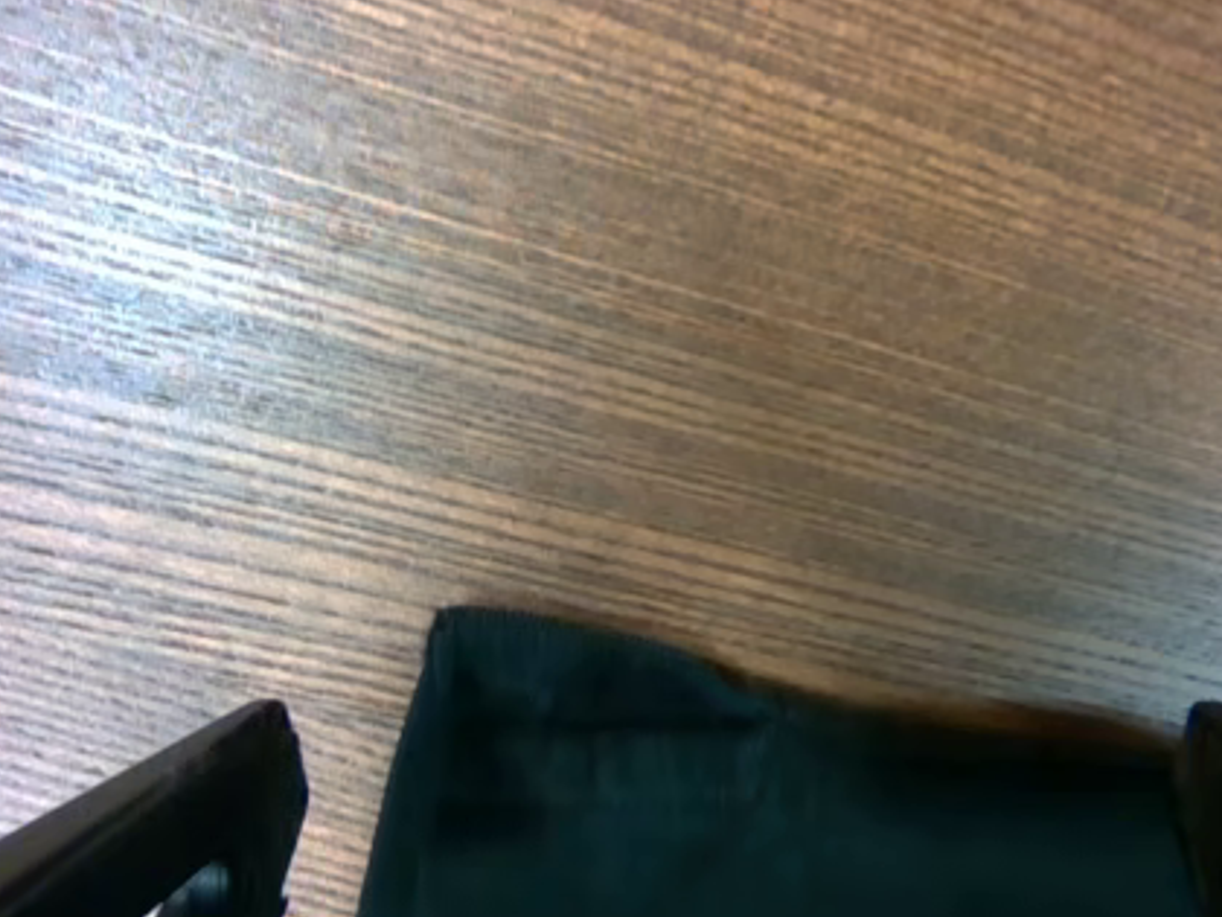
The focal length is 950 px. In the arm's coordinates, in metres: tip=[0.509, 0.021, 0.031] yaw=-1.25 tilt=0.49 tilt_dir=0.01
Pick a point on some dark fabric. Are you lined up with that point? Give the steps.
Dark fabric: pixel (632, 796)
Going straight down, the gripper lands at: (692, 650)
Error right in the picture ≈ -0.008 m
Error up in the picture ≈ -0.021 m
Picture right, in the arm's axes = (cos(yaw), sin(yaw)) = (cos(-1.25), sin(-1.25)) = (0.315, -0.949)
Picture up, in the arm's axes = (-sin(yaw), cos(yaw)) = (0.949, 0.315)
Move = error right × picture right + error up × picture up = -0.008 × (0.315, -0.949) + (-0.021) × (0.949, 0.315) = (-0.022, 0.001) m
Goal = tip + move = (0.509, 0.021) + (-0.022, 0.001) = (0.487, 0.022) m
Length of the move = √((-0.022)² + 0.001²) = 0.022 m
Lined up (within 0.02 m)? 0.022 ≥ 0.02, so no
